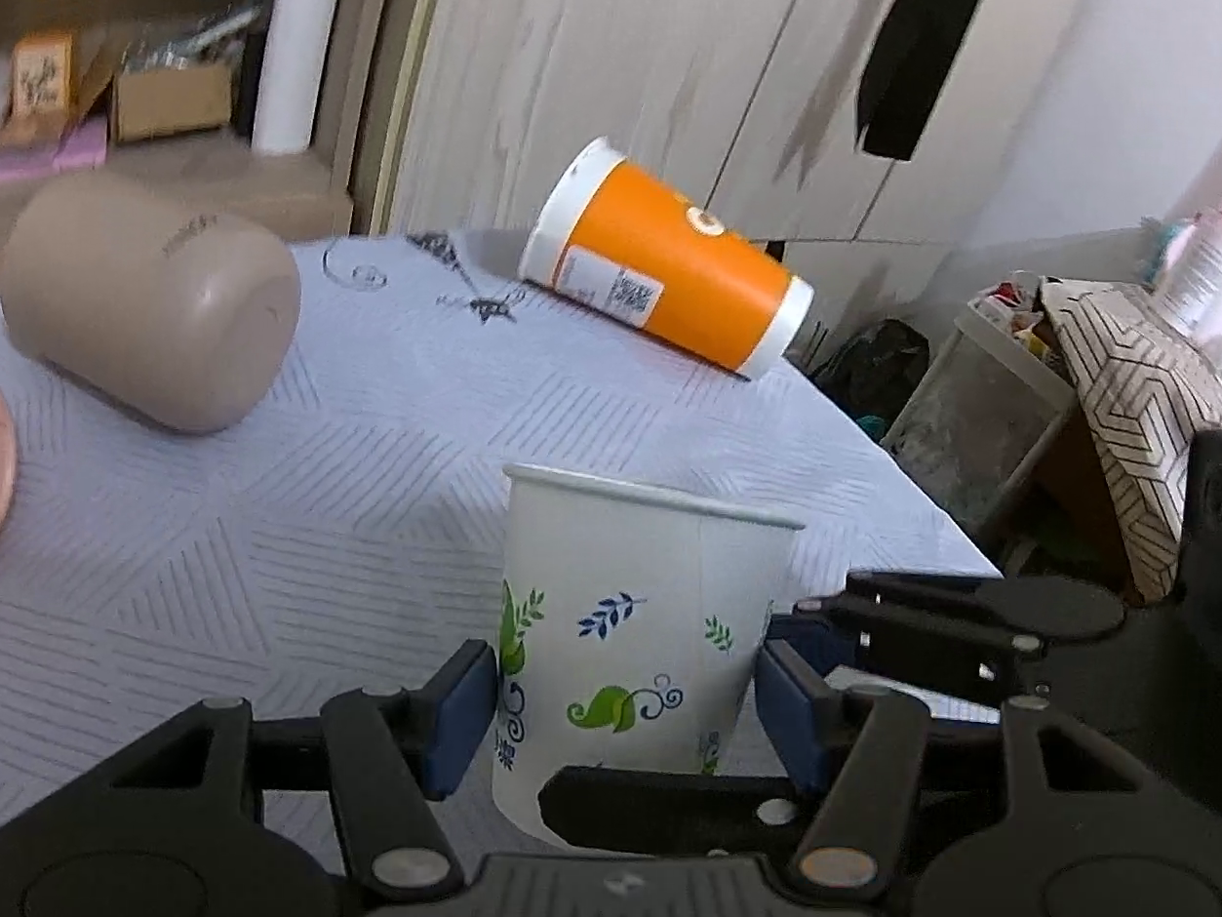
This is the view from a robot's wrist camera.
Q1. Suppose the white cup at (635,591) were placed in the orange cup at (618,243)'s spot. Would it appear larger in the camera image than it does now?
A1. no

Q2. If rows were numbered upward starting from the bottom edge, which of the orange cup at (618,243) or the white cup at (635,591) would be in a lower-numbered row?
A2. the white cup

